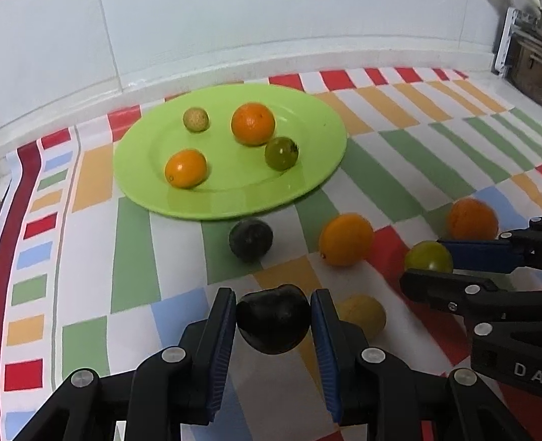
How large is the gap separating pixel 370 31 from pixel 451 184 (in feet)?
0.945

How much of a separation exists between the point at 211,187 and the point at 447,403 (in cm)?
22.3

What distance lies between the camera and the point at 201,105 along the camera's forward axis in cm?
33.0

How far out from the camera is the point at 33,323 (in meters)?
0.168

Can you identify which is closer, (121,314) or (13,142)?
(121,314)

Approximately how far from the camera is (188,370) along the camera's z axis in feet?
0.246

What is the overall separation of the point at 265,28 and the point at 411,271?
13.39 inches

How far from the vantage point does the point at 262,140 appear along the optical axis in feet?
0.900

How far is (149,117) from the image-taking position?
12.21 inches

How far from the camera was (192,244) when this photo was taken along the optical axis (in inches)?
8.46

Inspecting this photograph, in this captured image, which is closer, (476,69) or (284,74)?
(284,74)

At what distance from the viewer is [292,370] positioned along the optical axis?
153 millimetres

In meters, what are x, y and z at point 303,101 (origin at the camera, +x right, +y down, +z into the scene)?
(0.036, -0.129, 0.319)

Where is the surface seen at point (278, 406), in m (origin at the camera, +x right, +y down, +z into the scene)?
(0.004, 0.096, 0.140)

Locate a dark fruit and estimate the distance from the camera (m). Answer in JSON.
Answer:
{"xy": [273, 318], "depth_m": 0.111}

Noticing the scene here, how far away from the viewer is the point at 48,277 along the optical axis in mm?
196

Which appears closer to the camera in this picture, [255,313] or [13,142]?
[255,313]

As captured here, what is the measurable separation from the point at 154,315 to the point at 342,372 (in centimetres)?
13.9
